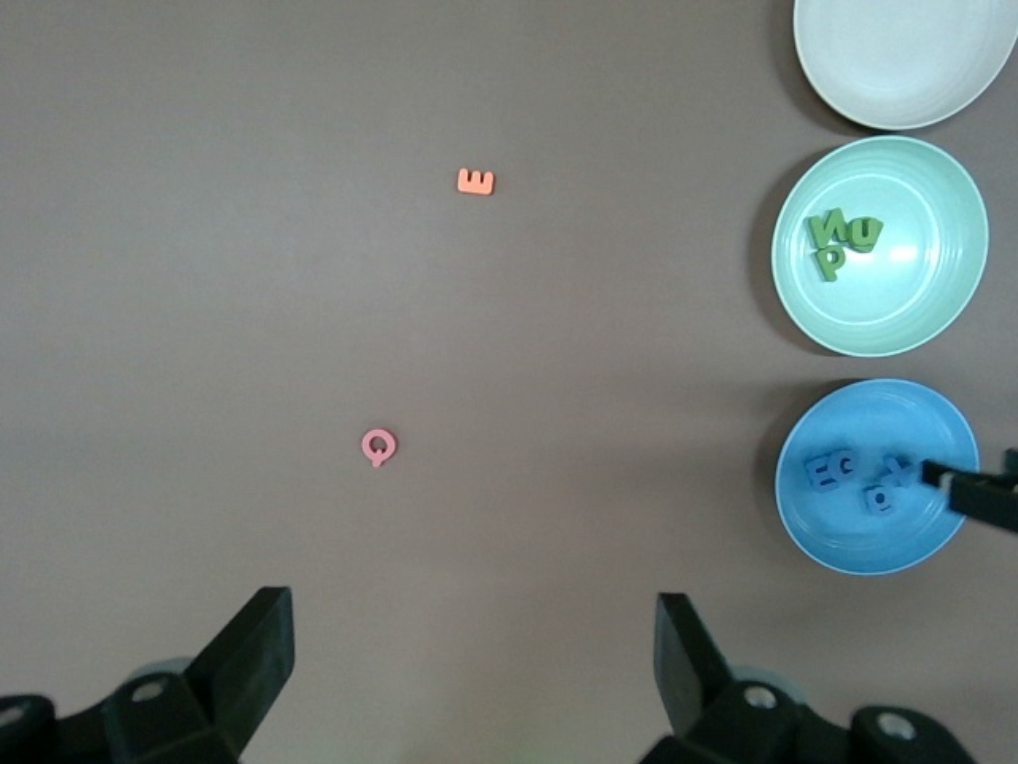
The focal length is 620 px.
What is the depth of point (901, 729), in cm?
9.4
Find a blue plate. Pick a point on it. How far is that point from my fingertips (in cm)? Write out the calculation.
Where the fingertips would meet: pixel (475, 622), depth: about 16.4 cm
Blue plate: pixel (856, 510), depth: about 61.8 cm
Forward = object depth - fingertip depth = 61.8 - 16.4 = 45.4 cm
Right of the fingertips: about 35.6 cm
Down from the fingertips: about 6.0 cm
Total distance = sqrt(forward^2 + right^2 + down^2) = sqrt(45.4^2 + 35.6^2 + 6.0^2) = 58.0 cm
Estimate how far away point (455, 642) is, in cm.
65.0
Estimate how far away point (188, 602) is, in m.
0.645
